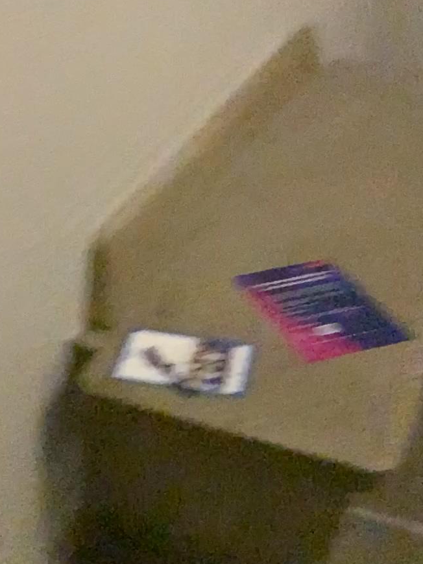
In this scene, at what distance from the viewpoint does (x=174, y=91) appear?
188 centimetres

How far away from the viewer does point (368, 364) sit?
1621 millimetres

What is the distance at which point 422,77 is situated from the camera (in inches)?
109

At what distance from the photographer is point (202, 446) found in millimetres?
1648

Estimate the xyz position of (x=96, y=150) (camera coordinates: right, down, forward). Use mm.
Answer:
(-179, -204, 1591)

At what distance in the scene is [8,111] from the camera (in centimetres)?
130

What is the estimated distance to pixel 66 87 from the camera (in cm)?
145

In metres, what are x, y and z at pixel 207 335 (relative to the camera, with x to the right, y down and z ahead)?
(-0.01, 0.09, 1.67)

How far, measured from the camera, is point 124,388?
155 cm

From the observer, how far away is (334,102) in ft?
8.60

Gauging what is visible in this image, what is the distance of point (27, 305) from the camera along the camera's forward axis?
4.88ft

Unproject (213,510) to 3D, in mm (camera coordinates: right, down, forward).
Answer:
(2, 392, 1779)
